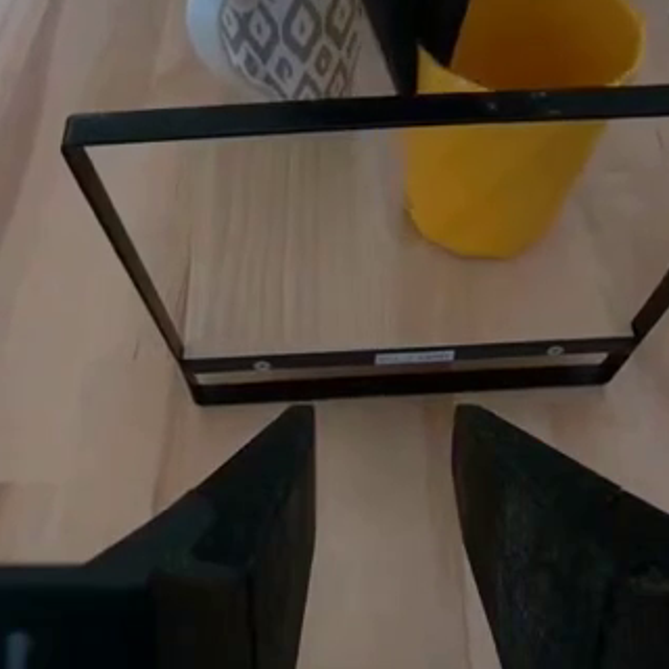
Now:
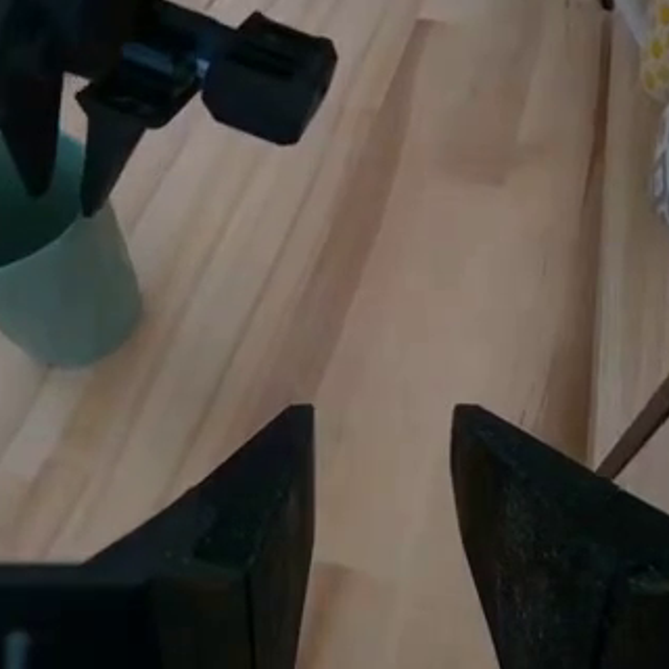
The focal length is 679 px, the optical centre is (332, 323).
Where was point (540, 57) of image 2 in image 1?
out of view
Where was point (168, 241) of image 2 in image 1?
out of view
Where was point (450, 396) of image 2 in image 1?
[95, 314]
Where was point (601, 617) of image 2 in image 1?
on the gripper
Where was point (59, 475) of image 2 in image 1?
out of view
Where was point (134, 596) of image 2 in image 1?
on the gripper
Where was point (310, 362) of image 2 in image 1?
out of view
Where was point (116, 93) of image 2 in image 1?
out of view
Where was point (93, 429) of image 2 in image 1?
out of view
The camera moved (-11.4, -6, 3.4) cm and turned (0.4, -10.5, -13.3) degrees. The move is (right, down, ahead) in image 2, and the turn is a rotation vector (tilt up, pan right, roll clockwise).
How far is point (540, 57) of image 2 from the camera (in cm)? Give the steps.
Match in image 1: out of view, so can't triangulate
Estimated depth ≈ 47.3 cm
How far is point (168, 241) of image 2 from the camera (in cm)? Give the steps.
Match in image 1: out of view, so can't triangulate
Estimated depth ≈ 40.6 cm
